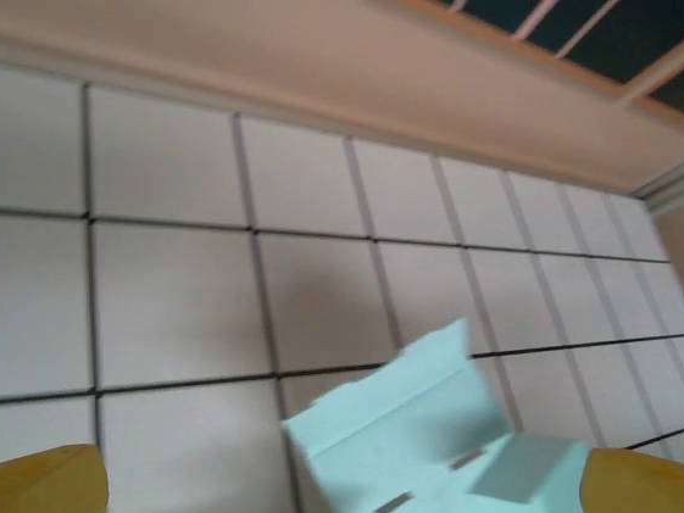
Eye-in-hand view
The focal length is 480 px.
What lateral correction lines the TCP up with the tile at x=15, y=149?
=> left: 18.2 centimeters
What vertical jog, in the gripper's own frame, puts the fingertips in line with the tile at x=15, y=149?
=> up: 2.7 centimeters
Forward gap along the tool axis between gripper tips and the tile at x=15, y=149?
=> about 20.6 centimeters
